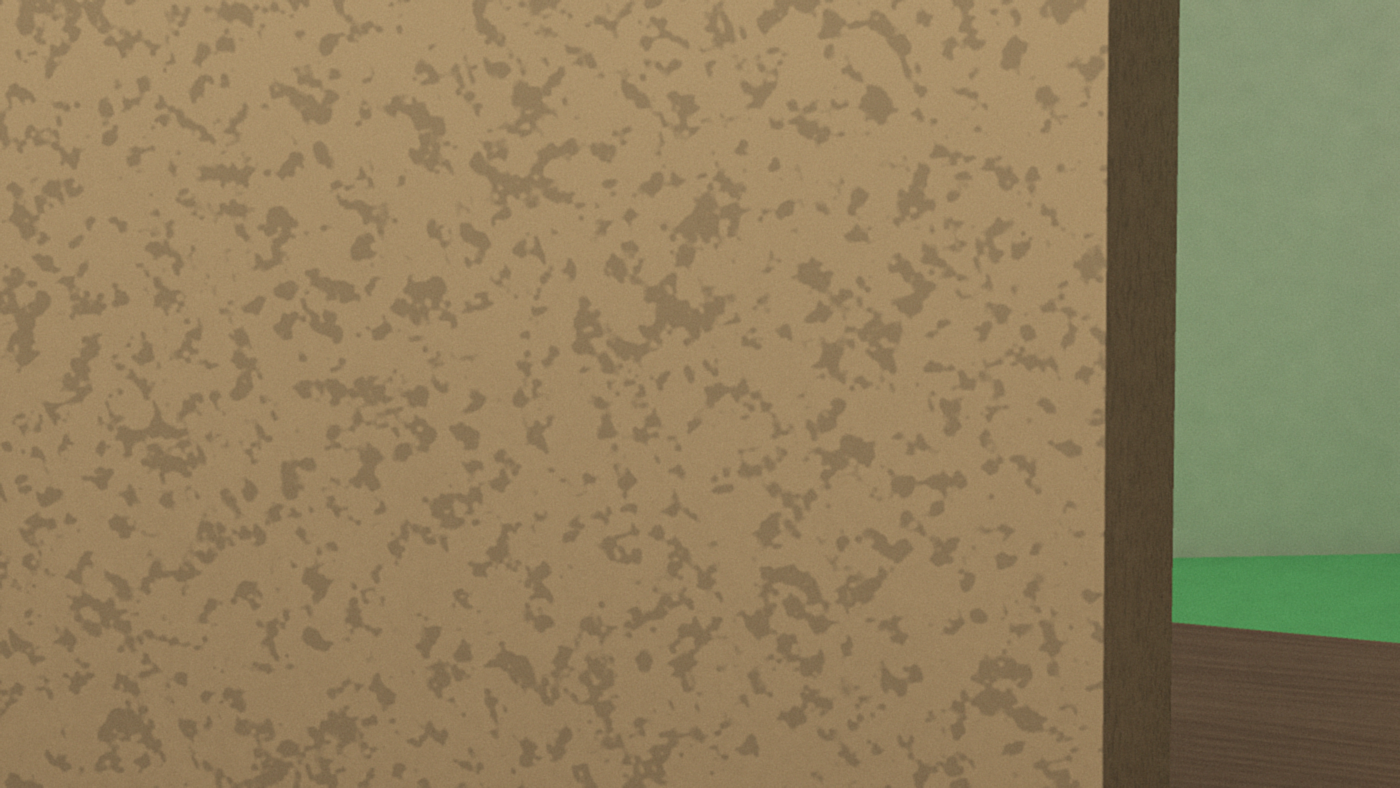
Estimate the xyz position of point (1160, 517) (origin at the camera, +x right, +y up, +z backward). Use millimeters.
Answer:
(87, -23, -520)

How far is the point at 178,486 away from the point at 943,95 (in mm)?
105

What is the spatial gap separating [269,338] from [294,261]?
0.010 meters

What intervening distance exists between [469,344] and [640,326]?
21 millimetres

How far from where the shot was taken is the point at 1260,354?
12.858ft

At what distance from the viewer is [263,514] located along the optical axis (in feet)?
1.087

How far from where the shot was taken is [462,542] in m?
0.327

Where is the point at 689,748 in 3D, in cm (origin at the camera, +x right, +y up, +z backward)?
(-0.1, -4.2, -32.7)

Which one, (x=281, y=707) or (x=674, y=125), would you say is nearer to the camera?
(x=674, y=125)

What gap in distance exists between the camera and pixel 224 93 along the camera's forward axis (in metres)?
0.322

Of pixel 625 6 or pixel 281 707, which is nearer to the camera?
pixel 625 6

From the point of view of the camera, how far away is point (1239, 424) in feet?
12.923

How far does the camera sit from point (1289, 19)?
12.555 feet

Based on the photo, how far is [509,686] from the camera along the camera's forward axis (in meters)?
0.329

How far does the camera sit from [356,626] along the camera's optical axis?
0.332 m

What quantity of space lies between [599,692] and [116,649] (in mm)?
61

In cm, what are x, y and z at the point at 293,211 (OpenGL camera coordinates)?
(-4.8, 2.2, -32.3)

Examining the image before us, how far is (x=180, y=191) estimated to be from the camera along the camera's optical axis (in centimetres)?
32.5

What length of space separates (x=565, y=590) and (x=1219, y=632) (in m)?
0.491

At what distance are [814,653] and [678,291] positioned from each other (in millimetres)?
45
